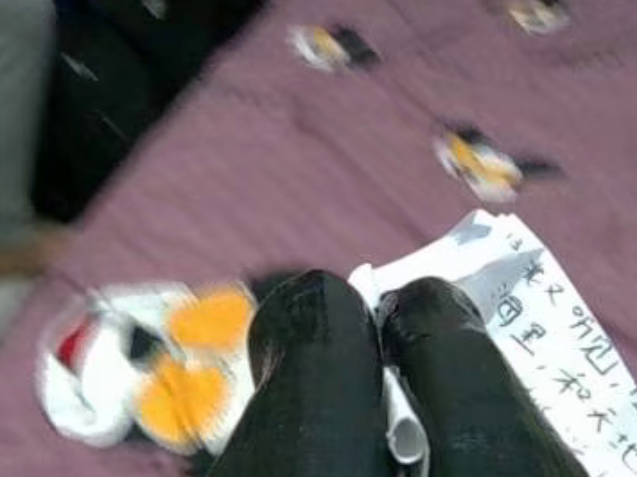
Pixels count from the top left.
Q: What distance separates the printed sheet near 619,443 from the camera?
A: About 0.111m from the camera.
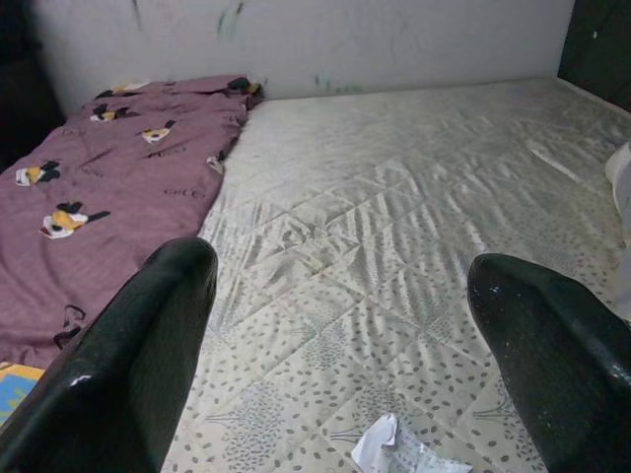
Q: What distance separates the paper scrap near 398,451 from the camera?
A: About 0.395m from the camera.
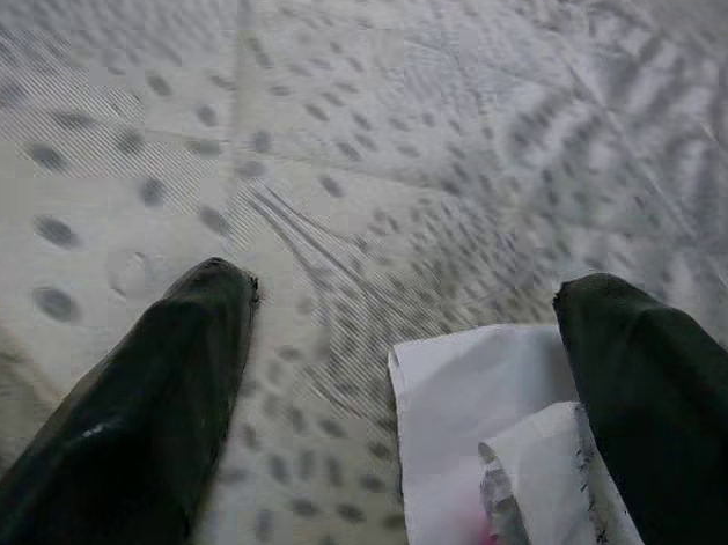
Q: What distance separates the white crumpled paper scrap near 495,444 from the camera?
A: About 0.090m from the camera.
